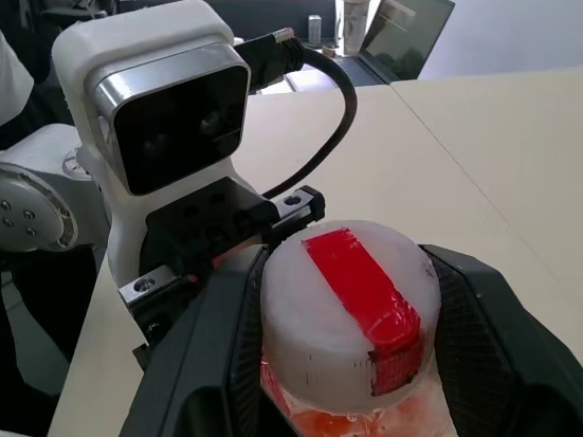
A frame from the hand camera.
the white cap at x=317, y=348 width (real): 1.3 inches
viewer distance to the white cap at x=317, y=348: 3.0 inches
